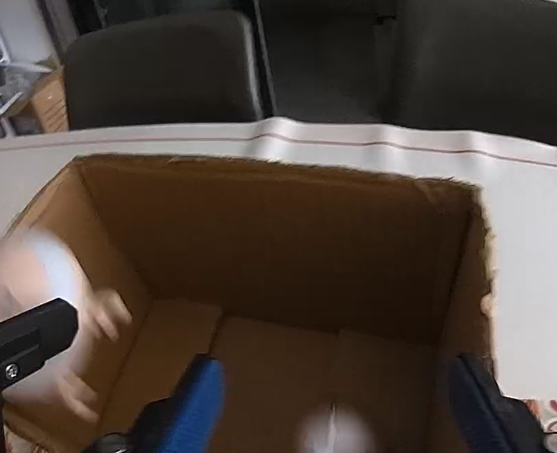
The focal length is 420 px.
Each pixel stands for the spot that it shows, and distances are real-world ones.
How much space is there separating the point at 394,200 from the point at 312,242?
0.178 feet

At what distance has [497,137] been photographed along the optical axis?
0.413 metres

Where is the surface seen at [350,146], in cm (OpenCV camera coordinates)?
(7.6, -8.6, 44.1)

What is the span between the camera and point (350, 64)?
2.063 metres

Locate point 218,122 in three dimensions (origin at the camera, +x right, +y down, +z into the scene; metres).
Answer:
(-0.084, -0.141, 0.560)

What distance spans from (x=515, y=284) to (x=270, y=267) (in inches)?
7.85

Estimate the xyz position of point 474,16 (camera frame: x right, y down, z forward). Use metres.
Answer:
(0.270, -0.310, 0.503)

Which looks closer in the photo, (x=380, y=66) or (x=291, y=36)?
(x=380, y=66)

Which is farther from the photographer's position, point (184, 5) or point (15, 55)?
point (15, 55)

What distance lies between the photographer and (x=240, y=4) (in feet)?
4.276

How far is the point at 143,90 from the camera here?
582 mm

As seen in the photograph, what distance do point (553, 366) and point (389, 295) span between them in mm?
146

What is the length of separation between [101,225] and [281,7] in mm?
3007

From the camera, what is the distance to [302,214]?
20.7cm

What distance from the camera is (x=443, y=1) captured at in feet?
1.677

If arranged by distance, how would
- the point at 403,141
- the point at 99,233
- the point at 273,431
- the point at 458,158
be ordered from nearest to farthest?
the point at 273,431
the point at 99,233
the point at 458,158
the point at 403,141

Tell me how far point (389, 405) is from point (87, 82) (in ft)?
2.095

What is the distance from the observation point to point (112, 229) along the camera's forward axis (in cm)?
27.6

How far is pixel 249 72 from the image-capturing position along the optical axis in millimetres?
519

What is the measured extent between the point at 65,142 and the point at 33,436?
55.6cm

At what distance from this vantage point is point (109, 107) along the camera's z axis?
2.012ft

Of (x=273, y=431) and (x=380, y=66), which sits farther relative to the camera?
(x=380, y=66)

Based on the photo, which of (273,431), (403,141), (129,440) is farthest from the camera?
(403,141)
